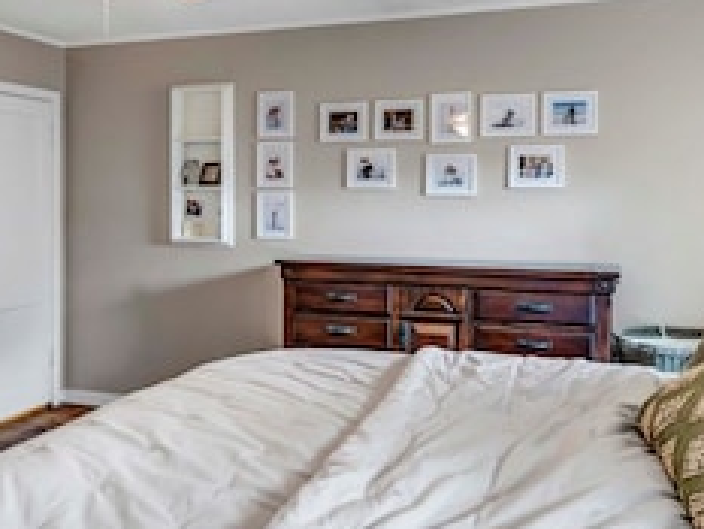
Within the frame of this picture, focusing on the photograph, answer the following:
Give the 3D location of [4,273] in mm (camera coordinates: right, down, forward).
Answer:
(-2072, 37, 4699)

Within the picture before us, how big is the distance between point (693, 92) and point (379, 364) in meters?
2.35

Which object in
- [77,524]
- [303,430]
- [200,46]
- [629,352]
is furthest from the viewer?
[200,46]

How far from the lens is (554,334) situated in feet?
12.7

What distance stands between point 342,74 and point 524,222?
1290 mm

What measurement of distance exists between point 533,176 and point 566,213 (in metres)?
0.24

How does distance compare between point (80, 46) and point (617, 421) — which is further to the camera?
point (80, 46)

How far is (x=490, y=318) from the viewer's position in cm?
394

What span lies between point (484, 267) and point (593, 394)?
175cm

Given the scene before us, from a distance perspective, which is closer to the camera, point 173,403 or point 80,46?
point 173,403

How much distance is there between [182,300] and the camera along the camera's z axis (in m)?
4.98

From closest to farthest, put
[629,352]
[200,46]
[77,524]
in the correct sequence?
[77,524]
[629,352]
[200,46]

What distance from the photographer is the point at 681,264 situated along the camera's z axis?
410cm

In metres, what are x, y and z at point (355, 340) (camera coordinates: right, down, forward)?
(-0.01, 0.35, 4.18)

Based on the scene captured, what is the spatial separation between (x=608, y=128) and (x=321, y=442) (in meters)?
2.86

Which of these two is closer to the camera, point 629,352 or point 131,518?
point 131,518

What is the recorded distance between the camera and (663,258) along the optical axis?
162 inches

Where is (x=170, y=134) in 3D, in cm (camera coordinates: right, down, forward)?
(-114, -82, 489)

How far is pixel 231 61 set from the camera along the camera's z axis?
4724mm

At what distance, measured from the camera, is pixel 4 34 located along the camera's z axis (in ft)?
14.8

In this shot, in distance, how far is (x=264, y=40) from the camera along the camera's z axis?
4.66 metres

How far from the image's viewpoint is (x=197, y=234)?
496cm

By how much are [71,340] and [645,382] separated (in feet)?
12.7
